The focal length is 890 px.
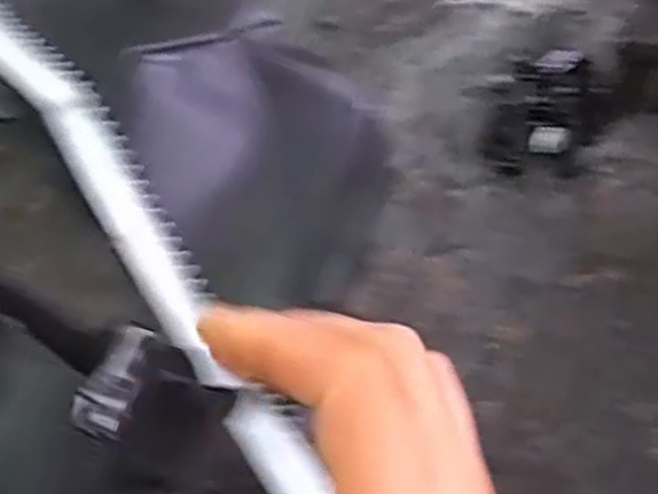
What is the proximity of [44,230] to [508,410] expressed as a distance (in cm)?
22.5

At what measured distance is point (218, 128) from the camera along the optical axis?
39.9 cm

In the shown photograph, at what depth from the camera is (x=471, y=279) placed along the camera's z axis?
386 millimetres

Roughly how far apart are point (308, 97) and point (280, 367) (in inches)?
8.94

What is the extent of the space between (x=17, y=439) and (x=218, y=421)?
0.069 metres

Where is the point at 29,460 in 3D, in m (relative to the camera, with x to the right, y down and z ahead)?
(-0.075, 0.054, 0.242)

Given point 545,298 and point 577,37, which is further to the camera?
point 577,37

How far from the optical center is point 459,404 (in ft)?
0.786

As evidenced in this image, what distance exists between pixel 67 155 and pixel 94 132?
0.55 inches

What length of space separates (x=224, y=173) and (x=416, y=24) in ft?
0.418

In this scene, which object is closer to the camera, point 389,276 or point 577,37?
point 389,276

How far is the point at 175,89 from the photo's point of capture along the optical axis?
1.300ft

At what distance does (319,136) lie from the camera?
41.1 centimetres

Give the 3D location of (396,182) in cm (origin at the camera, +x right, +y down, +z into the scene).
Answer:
(3.1, -3.0, 40.6)

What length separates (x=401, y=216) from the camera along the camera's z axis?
400mm

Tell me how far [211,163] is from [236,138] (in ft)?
0.058

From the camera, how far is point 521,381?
36.7cm

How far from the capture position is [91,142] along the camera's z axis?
37.2 centimetres

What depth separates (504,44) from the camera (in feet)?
1.425

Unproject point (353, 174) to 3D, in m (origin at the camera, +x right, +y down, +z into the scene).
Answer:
(0.012, -0.033, 0.406)
